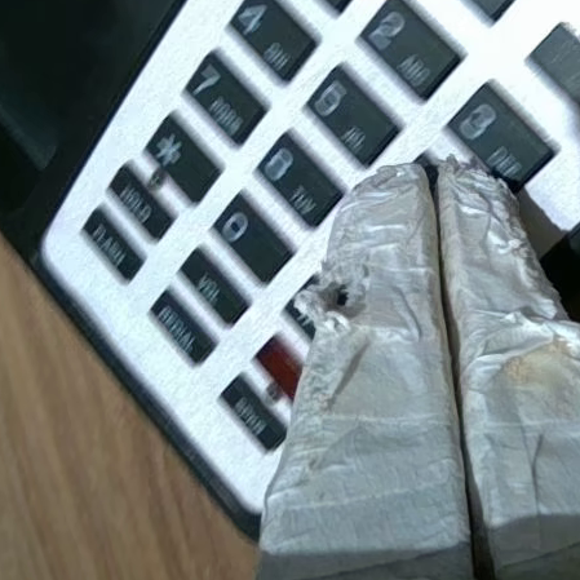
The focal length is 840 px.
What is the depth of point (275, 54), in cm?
13.4
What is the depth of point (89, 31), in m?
0.155
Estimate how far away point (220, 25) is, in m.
0.137
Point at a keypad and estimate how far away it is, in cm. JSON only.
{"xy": [346, 111], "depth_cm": 13.1}
